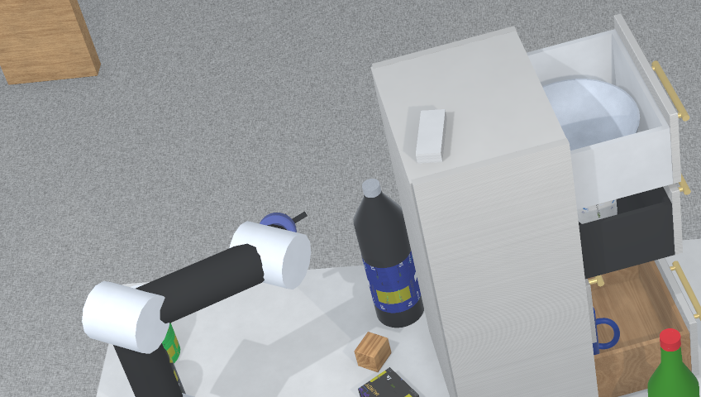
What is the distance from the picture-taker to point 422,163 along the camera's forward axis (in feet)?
7.091

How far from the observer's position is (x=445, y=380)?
2647mm

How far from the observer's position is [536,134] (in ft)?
7.092

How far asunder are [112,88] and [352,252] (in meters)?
1.092

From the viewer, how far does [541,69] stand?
7.792 ft

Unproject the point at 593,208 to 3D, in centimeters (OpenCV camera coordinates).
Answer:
(37.3, 1.5, 238.3)

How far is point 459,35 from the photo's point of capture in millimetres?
4495

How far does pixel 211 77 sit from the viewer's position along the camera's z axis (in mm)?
4567

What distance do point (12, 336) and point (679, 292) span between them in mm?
2001

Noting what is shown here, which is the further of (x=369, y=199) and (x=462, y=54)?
(x=369, y=199)

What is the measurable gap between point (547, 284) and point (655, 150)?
0.864 feet

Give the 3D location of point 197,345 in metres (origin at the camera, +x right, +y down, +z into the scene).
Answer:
(-0.277, 0.267, 2.823)

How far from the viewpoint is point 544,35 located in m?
4.426

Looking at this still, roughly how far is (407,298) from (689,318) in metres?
0.508

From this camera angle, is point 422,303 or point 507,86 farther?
point 422,303

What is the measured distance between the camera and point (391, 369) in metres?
2.661

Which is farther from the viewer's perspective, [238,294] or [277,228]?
[238,294]
